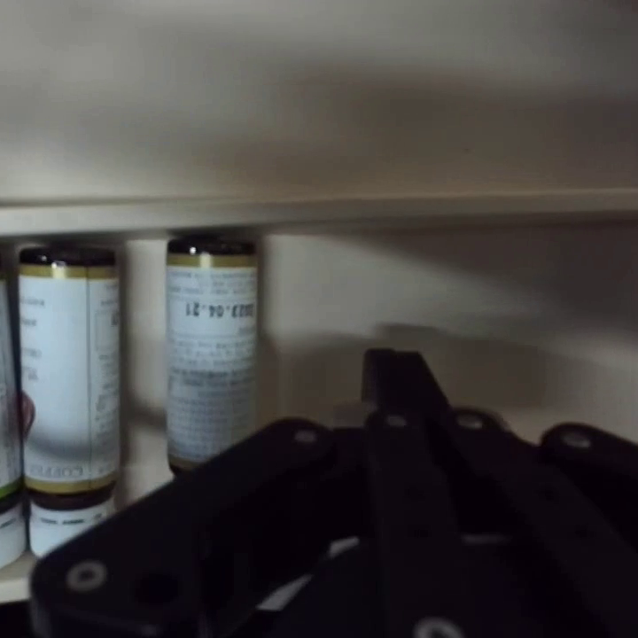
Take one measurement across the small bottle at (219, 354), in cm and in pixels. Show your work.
True span ≈ 2.3 cm
Endpoints: (168, 354), (255, 354)
Apparent span = 255 − 168 = 87 px
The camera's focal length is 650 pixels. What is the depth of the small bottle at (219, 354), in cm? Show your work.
Distance = focal length × true span ÷ apparent span = 650 × 2.3 ÷ 87 = 17.2 cm
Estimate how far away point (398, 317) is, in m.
0.197
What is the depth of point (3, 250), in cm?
15.7
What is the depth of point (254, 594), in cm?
11.0
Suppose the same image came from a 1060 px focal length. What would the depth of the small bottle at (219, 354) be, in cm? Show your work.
Distance = focal length × true span ÷ apparent span = 1060 × 2.3 ÷ 87 = 28.0 cm
